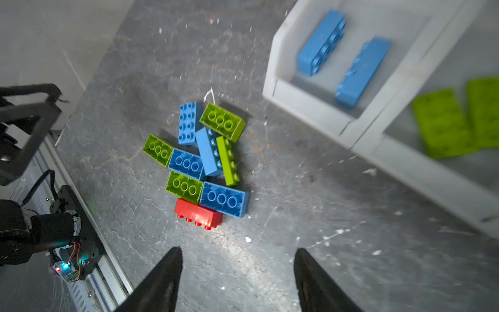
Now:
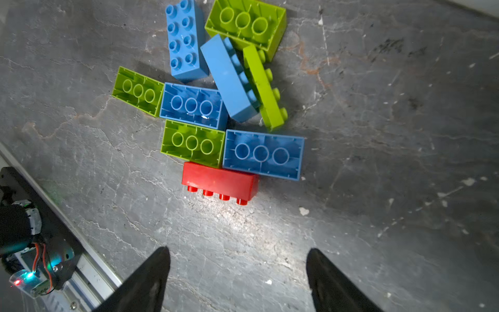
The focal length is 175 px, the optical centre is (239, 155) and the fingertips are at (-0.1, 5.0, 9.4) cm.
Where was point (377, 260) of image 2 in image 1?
[288, 279]
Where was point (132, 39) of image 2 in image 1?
[159, 114]
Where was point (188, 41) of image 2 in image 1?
[190, 126]
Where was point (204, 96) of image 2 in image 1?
[195, 159]
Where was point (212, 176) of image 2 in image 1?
[193, 209]
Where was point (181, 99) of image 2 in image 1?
[181, 158]
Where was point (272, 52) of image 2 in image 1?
[235, 138]
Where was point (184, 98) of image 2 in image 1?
[183, 158]
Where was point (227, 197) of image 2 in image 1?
[200, 224]
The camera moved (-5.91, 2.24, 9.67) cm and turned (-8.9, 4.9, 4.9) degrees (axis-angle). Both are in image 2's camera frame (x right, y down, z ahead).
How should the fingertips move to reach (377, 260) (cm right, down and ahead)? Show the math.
Same point in image 1: (288, 279)
Lens distortion: small
Corrected for the turn = (288, 279) rotated by (8.9, -4.9, -4.9) degrees = (277, 237)
Disparity in x = 277 - 377 = -100 px
Pixels from centre = 277 - 239 = 38 px
Depth = (focal length · move right - pixels from centre · move ahead) / disparity = (175 · (-5.91) - 38 · 9.67) / (-100) = (-1034.25 - 367.46) / (-100) = -1401.71 / (-100) = 14.0 cm
Right of the camera ≈ 11.1 cm
Down from the camera ≈ 7.9 cm
From the fingertips = (right, down, depth) - fingertips = (11.1, 7.9, 14.0) - (-0.1, 5.0, 9.4) = (11.2, 2.9, 4.6) cm
If I closed now, would that point be between the fingertips? no
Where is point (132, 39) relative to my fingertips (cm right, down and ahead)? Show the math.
Same point in image 1: (159, 114)
Lens distortion: small
Corrected for the turn = (159, 114) rotated by (8.9, -4.9, -4.9) degrees = (131, 90)
Disparity in y = 90 - 39 = 51 px
Pixels from centre = 90 - 155 = -65 px
Depth = (focal length · move down - pixels from centre · move ahead) / disparity = (175 · 2.24 - (-65) · 9.67) / 51 = (392 - (-628.55)) / 51 = 1020.55 / 51 = 20.0 cm
Right of the camera ≈ -12.3 cm
Down from the camera ≈ -12.6 cm
From the fingertips = (right, down, depth) - fingertips = (-12.3, -12.6, 20.0) - (-0.1, 5.0, 9.4) = (-12.2, -17.6, 10.6) cm
If I closed now, would that point be between the fingertips? no
